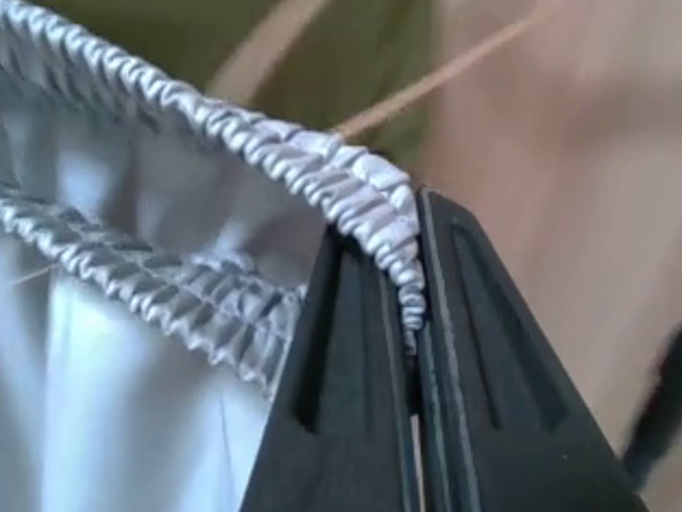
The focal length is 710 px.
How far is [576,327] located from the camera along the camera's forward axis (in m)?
0.645

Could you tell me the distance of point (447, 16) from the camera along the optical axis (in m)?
0.552

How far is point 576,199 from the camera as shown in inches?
23.25

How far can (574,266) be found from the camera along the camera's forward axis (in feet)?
2.028

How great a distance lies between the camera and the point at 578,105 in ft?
1.824

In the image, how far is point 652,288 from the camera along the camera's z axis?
607mm

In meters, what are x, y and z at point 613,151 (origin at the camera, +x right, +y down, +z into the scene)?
(0.221, -0.085, 0.564)

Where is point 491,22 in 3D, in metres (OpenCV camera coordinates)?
(0.118, -0.183, 0.545)

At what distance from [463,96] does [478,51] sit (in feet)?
0.130

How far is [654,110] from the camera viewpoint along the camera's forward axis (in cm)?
54.1

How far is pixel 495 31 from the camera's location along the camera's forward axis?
547 mm

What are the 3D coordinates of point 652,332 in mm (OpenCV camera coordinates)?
(280, 68, 625)

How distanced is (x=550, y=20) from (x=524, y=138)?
96mm

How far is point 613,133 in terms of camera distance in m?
0.558
